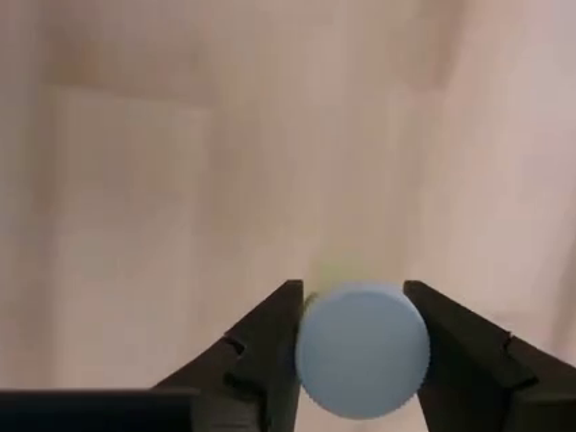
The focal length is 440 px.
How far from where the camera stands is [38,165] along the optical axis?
0.423ft

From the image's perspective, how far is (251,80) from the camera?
0.144m

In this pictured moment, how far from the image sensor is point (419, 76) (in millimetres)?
165

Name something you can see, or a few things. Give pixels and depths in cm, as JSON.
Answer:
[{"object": "bottle", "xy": [362, 351], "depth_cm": 8.0}]

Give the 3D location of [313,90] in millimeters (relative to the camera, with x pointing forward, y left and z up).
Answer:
(152, -9, 44)

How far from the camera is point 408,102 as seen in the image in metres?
0.166

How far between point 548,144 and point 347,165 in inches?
4.29

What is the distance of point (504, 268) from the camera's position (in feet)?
0.693

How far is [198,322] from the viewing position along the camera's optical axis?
15.9 centimetres

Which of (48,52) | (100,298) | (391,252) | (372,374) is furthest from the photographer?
(391,252)

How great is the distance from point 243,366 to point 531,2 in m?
0.191

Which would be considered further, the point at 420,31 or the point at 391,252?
the point at 391,252

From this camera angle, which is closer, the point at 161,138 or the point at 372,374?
the point at 372,374

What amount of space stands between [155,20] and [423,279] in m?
0.145

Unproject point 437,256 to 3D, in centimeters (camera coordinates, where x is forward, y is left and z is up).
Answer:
(19.2, -6.7, -1.8)

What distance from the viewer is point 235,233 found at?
155 millimetres

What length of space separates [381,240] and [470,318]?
0.327 ft

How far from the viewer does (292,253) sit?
166 mm
